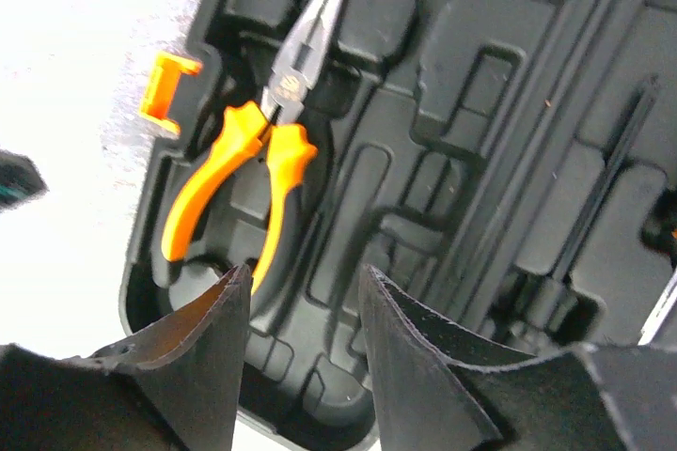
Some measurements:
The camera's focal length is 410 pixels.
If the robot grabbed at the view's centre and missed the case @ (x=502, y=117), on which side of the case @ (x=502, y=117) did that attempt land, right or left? Left
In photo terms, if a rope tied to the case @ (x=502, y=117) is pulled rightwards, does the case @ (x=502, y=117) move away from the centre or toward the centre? Away from the centre
